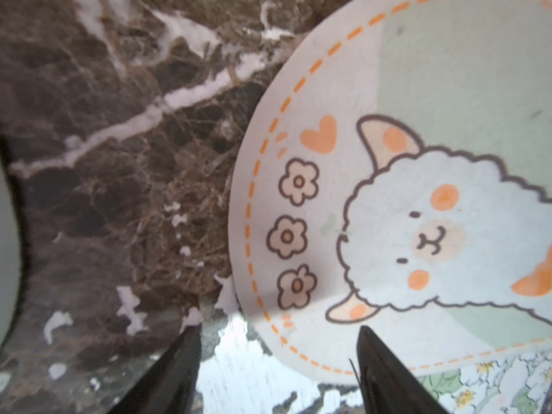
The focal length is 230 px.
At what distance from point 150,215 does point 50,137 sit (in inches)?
1.44

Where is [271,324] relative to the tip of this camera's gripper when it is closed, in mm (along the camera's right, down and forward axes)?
(-3, 2, 14)

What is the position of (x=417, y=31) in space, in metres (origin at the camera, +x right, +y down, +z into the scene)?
(0.053, -0.061, 0.086)

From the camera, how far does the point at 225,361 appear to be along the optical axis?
108 millimetres

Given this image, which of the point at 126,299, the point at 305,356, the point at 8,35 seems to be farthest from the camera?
the point at 305,356

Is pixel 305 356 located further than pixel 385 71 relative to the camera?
Yes

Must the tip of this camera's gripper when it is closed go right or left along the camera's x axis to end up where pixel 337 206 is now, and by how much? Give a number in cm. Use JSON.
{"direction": "right", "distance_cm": 2.5}

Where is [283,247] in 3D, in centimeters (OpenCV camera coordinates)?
(0.3, 1.7, 10.1)

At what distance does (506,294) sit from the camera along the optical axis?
0.387 ft

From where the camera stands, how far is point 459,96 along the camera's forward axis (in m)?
0.090

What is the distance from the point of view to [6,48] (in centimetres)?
6.7

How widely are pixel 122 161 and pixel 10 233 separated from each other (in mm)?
40

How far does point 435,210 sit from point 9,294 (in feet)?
0.538

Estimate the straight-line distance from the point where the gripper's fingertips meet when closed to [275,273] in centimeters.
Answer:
2.4

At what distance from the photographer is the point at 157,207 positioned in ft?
0.284

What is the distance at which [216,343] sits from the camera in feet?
0.344

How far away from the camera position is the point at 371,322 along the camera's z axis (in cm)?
11.8

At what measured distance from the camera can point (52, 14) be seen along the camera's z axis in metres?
0.068

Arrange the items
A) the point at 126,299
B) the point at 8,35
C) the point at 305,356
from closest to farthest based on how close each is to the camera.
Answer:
the point at 8,35 < the point at 126,299 < the point at 305,356

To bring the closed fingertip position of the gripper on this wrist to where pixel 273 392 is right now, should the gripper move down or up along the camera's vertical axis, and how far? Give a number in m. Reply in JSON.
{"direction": "down", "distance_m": 0.039}

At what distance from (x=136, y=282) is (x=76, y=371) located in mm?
41

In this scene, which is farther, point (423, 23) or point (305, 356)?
point (305, 356)

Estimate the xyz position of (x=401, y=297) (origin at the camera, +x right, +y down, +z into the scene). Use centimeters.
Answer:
(6.2, 4.2, 11.4)

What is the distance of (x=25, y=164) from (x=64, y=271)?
36 mm

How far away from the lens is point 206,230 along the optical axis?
0.093 m

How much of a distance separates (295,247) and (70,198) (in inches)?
3.30

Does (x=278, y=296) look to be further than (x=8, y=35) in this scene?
Yes
